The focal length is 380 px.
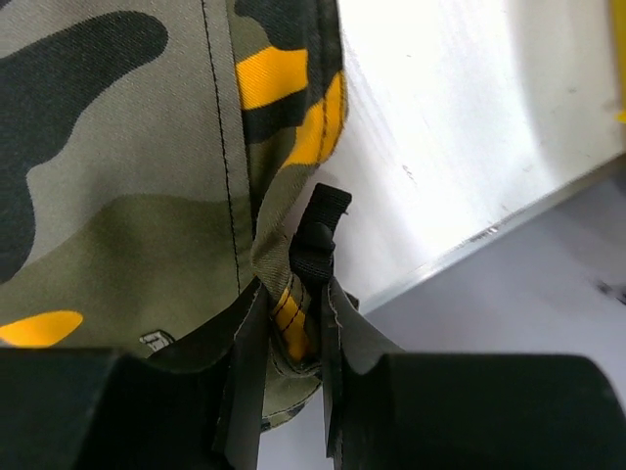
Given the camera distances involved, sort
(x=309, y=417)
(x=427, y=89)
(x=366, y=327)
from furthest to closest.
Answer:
1. (x=309, y=417)
2. (x=427, y=89)
3. (x=366, y=327)

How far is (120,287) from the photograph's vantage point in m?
0.14

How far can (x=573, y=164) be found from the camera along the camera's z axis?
0.17m

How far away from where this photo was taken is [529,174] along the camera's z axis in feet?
0.56

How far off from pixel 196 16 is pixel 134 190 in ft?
0.20

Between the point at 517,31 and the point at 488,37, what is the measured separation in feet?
0.04

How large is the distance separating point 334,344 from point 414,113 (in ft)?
0.33

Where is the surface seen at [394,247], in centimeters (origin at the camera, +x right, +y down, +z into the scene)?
(3.8, 0.3, 17.8)

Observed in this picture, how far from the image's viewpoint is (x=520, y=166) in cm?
16.7

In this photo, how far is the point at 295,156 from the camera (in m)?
0.13

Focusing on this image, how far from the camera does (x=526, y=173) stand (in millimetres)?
169

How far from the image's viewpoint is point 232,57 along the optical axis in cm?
12.6

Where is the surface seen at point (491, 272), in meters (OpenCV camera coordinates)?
(0.092, 0.016, 0.196)

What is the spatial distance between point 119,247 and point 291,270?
0.06 m

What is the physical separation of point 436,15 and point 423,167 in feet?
0.18

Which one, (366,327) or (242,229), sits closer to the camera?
(366,327)

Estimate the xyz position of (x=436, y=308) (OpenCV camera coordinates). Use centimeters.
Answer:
(6.6, 3.6, 20.5)

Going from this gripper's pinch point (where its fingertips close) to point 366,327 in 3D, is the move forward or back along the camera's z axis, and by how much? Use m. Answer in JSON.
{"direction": "back", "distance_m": 0.055}

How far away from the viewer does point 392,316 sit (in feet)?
0.68

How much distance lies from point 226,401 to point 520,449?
5.5cm

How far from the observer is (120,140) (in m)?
0.13

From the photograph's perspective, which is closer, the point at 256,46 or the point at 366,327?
the point at 366,327

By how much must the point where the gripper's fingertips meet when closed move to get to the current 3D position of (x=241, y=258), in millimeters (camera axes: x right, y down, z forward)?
(-23, -10, 8)

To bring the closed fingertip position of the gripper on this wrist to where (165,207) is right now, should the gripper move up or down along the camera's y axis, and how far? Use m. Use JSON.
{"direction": "up", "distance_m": 0.029}

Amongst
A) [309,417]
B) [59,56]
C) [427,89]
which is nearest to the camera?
[59,56]

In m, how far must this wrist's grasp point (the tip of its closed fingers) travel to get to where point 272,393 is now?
0.04

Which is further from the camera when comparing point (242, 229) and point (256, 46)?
point (242, 229)
